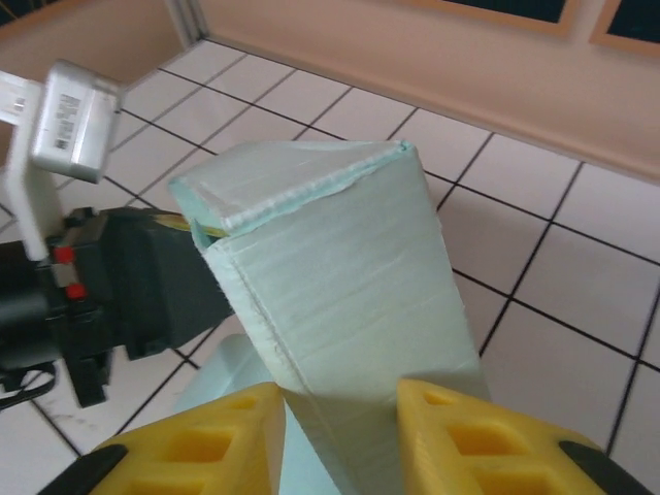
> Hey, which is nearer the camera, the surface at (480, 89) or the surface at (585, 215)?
The surface at (585, 215).
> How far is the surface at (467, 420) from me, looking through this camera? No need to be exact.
70 mm.
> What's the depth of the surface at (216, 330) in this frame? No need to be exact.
358 mm.
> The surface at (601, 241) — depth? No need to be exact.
375 mm.
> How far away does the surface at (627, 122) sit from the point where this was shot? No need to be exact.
412 mm.
